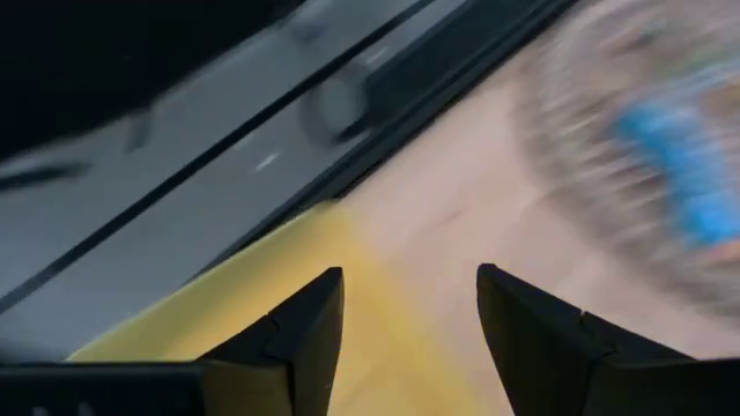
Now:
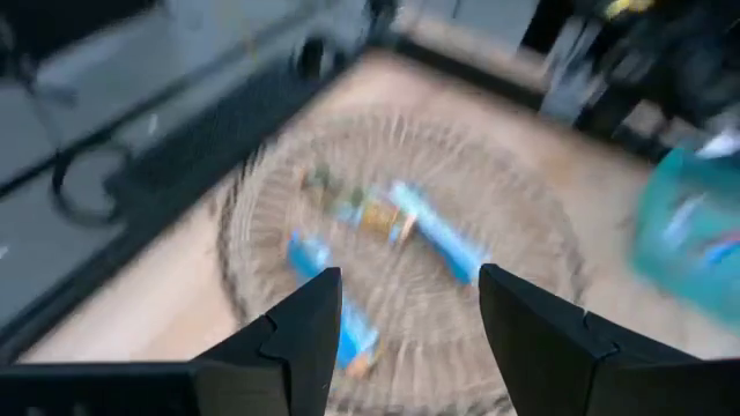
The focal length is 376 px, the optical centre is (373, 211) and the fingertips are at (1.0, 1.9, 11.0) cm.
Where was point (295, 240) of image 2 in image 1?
[618, 109]
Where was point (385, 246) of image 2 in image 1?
out of view
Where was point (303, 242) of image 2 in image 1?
[629, 109]
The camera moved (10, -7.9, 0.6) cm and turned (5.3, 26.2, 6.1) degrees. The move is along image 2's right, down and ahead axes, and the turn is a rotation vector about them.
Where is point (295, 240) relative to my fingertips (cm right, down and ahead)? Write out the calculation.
Match in image 1: (618, 109)
Lens distortion: small
Without the rotation = (618, 109) rotated by (-5.3, -26.2, -6.1) degrees = (408, 146)
Disparity in x = 408 - 295 = 113 px
Pixels from centre = 408 - 373 = 35 px
Depth = (focal length · move right - pixels from centre · move ahead) / disparity = (376 · 10 - 35 · 0.6) / 113 = (3760 - 21) / 113 = 3739 / 113 = 33.1 cm
Right of the camera = (x - centre x) · depth / focal length = (295 - 373) · 33.1 / 376 = -6.9 cm
Down from the camera = (y - centre y) · depth / focal length = (240 - 211) · 33.1 / 376 = 2.6 cm
From the fingertips = (right, down, depth) - fingertips = (-6.9, 2.6, 33.1) - (1.0, 1.9, 11.0) = (-7.9, 0.7, 22.1) cm
Between the fingers? no
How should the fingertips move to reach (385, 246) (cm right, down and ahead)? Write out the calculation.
Match in image 1: out of view, so can't triangulate
Depth by eye ≈ 37.3 cm
Right of the camera = (x - centre x) · depth / focal length = (385 - 373) · 37.3 / 376 = 1.2 cm
Down from the camera = (y - centre y) · depth / focal length = (246 - 211) · 37.3 / 376 = 3.5 cm
From the fingertips = (right, down, depth) - fingertips = (1.2, 3.5, 37.3) - (1.0, 1.9, 11.0) = (0.2, 1.6, 26.3) cm
Between the fingers? no
